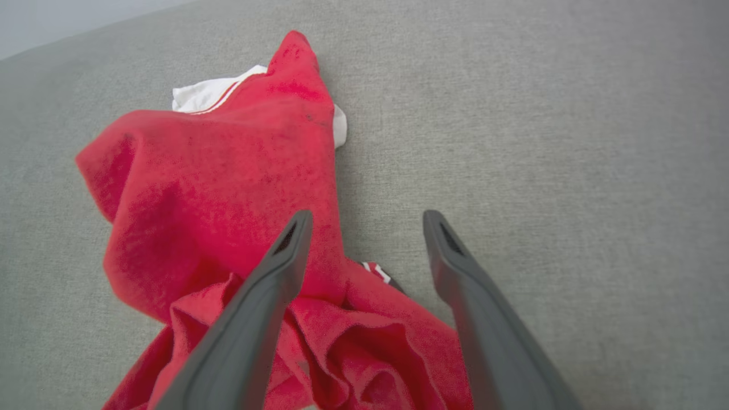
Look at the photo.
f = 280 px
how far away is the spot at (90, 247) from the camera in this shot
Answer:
Approx. 20.5 cm.
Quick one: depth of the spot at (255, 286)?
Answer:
Approx. 7.4 cm.
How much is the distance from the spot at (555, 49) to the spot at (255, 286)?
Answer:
Approx. 26.1 cm.
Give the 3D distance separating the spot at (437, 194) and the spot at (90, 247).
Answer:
Approx. 26.0 cm.
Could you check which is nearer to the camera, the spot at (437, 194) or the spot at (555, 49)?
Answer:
The spot at (437, 194).
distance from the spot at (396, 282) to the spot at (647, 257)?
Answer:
Approx. 13.8 cm.
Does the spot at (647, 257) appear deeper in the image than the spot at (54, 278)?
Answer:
No.
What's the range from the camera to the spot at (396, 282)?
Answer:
Approx. 16.0 cm.
